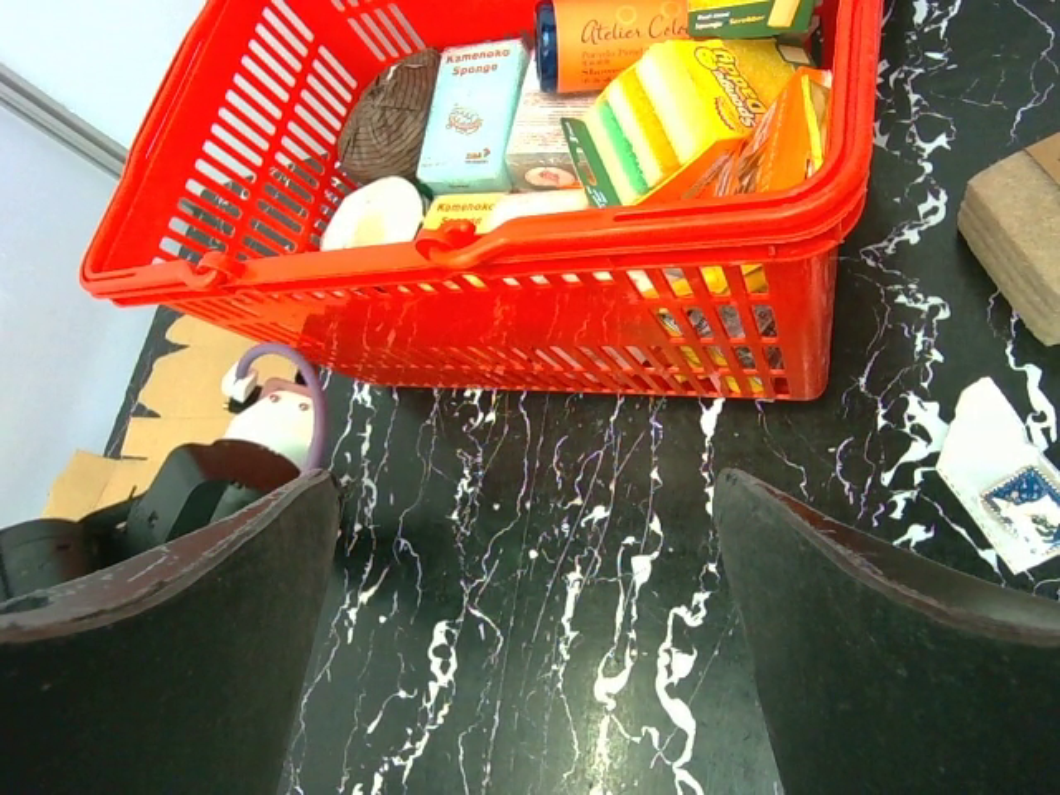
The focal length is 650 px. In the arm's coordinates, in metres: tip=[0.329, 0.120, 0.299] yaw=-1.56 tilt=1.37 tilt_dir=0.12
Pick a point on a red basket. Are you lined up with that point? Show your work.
Red basket: pixel (623, 298)
Where the gripper would land, going straight down: (767, 633)
Offset right in the picture: about -0.010 m
Offset up in the picture: about 0.123 m
Picture right, in the arm's axes = (cos(yaw), sin(yaw)) = (cos(-1.56), sin(-1.56)) = (0.011, -1.000)
Picture up, in the arm's axes = (-sin(yaw), cos(yaw)) = (1.000, 0.011)
Move = offset right * picture right + offset up * picture up = -0.010 * (0.011, -1.000) + 0.123 * (1.000, 0.011) = (0.123, 0.011) m
Target = tip + move = (0.329, 0.120) + (0.123, 0.011) = (0.452, 0.131) m
Length of the move = sqrt(0.123^2 + 0.011^2) = 0.123 m
Lined up (within 0.02 m)? 0.123 >= 0.02, so no
